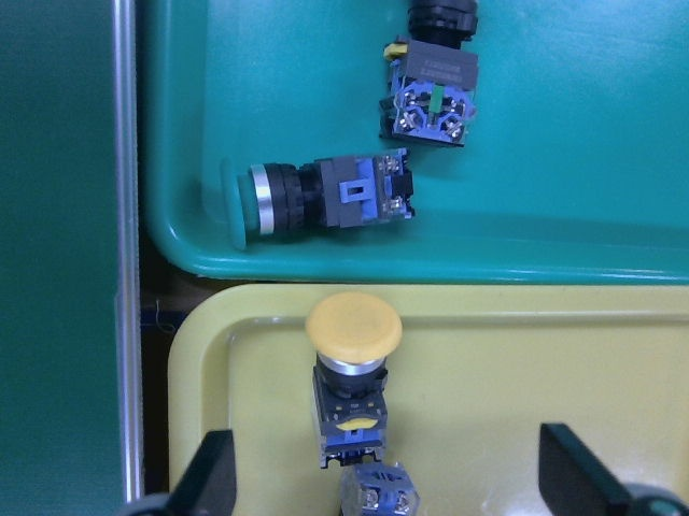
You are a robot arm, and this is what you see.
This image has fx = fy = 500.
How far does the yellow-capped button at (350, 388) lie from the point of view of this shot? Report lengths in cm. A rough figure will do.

20 cm

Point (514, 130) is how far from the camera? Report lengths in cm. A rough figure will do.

25 cm

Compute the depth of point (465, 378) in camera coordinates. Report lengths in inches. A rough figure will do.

10 in

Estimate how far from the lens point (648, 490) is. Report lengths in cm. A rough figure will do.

30 cm

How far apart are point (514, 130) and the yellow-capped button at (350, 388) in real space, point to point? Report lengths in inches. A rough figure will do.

6 in

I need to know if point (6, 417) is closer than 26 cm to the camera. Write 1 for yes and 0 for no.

1

